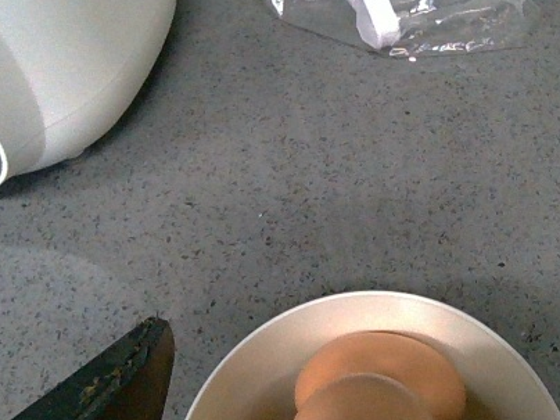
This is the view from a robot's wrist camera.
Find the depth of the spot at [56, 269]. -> 28.3 cm
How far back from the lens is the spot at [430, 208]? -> 26.1 cm
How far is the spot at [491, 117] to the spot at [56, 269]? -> 23.8 cm
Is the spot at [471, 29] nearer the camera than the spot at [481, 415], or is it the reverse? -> the spot at [481, 415]
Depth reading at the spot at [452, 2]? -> 31.4 cm
